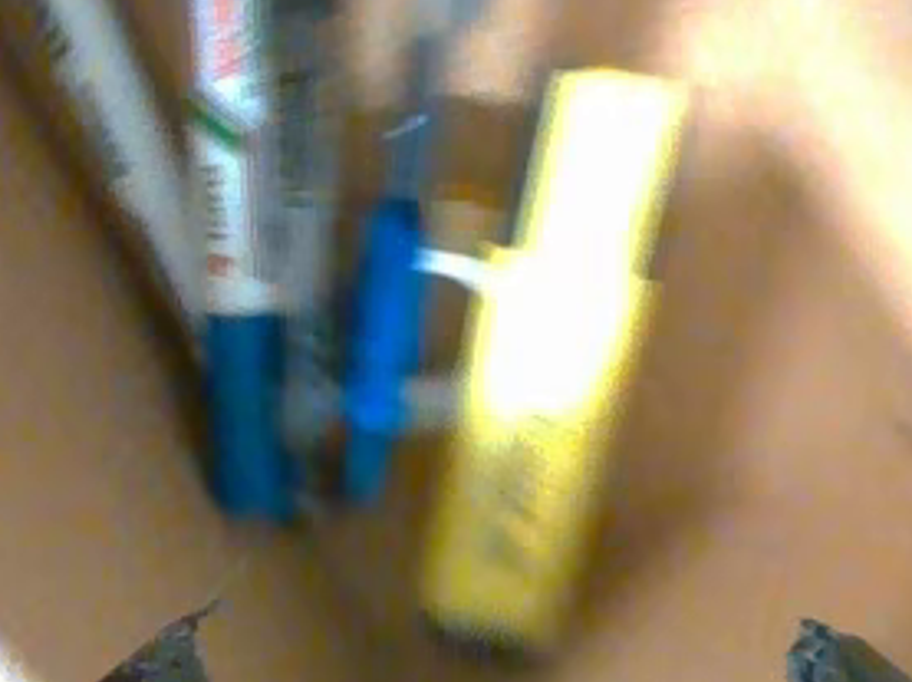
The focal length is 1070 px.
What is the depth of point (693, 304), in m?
0.225
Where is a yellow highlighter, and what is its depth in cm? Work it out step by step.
Pixel: (564, 284)
Opposite edges: (479, 640), (620, 74)
Span in pixels = √((620 − 479)² + (640 − 74)²) = 583 px
Real span ≈ 11.6 cm
Distance from the camera = focal length × real span ÷ span in pixels = 1070 × 11.6 ÷ 583 = 21.3 cm
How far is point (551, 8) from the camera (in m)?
0.209
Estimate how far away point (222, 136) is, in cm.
19.7
